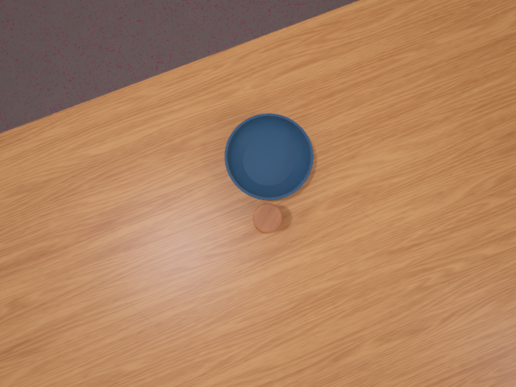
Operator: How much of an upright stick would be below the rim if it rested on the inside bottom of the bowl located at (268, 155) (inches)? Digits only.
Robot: 0.9
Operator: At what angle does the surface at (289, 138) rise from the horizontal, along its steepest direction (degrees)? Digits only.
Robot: 34
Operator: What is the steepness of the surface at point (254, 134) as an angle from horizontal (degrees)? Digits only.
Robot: 32
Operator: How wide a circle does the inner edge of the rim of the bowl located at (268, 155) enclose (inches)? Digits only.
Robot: 3.6
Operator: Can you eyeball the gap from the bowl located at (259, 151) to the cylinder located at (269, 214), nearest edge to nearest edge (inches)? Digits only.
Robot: 0.2
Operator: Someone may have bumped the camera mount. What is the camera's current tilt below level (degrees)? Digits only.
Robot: 82
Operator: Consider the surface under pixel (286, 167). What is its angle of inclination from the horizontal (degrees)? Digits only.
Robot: 0
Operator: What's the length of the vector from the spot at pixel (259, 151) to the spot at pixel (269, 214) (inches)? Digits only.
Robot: 3.5
